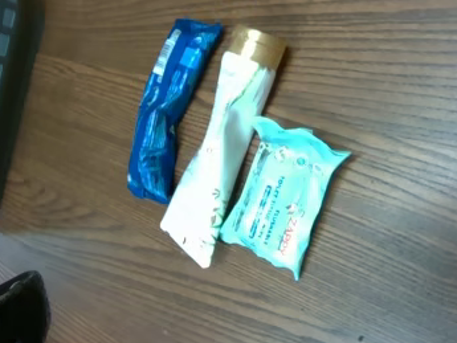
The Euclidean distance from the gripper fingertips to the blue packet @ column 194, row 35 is 353 mm.
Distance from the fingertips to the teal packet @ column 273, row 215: 259 mm.
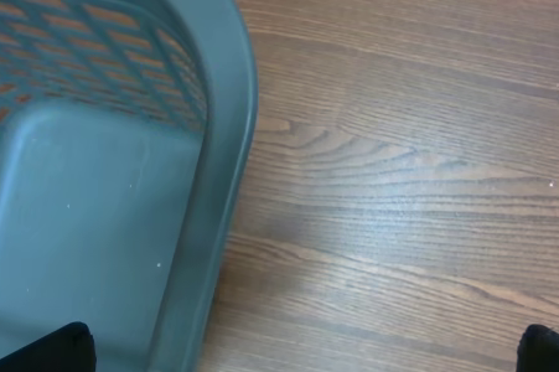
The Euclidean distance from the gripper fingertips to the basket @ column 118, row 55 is 230 mm.
